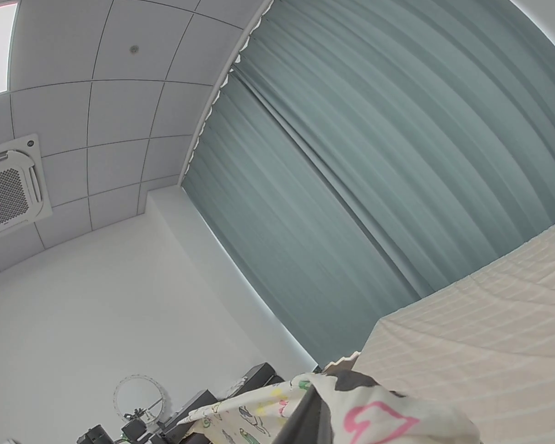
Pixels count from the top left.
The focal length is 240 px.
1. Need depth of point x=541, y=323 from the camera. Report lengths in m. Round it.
0.4 m
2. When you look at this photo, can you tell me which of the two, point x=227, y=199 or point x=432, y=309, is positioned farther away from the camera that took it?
point x=227, y=199
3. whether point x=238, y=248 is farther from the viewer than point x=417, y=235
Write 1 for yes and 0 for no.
1
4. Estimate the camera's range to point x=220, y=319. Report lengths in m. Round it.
2.6 m
